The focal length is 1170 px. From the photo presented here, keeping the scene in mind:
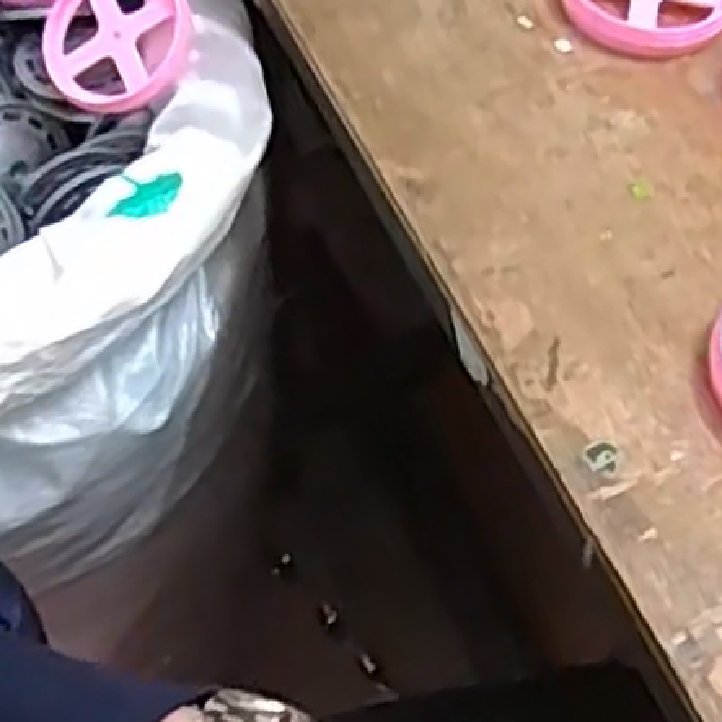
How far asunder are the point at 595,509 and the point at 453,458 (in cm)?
70.8

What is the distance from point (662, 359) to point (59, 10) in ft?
0.968

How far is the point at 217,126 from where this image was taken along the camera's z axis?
456 mm

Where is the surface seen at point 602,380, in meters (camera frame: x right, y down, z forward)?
(0.071, 0.005, 0.343)

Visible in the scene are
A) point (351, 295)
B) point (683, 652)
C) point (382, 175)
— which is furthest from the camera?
point (351, 295)

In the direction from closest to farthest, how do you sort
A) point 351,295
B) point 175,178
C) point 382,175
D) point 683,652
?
1. point 683,652
2. point 382,175
3. point 175,178
4. point 351,295

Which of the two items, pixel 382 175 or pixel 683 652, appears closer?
pixel 683 652

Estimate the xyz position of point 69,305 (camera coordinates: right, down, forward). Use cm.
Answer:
(-10.0, -1.9, 40.2)

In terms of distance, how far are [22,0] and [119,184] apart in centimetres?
12.7

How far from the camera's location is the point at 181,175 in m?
0.436

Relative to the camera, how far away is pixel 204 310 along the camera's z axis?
475mm

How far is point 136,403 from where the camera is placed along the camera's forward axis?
1.474ft

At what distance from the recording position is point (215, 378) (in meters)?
0.496

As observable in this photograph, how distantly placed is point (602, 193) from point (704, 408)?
8.2cm

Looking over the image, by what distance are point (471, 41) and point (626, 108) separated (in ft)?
0.202

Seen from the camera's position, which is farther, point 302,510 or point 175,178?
point 302,510

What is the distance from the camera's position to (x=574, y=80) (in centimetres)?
41.0

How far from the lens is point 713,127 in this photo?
1.311ft

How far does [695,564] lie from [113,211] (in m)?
0.232

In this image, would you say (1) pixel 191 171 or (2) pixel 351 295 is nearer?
(1) pixel 191 171

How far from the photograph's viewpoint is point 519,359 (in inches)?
13.62

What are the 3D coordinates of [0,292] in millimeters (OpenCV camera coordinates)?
(-125, -24, 406)

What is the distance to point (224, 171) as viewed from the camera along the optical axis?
43.6 cm
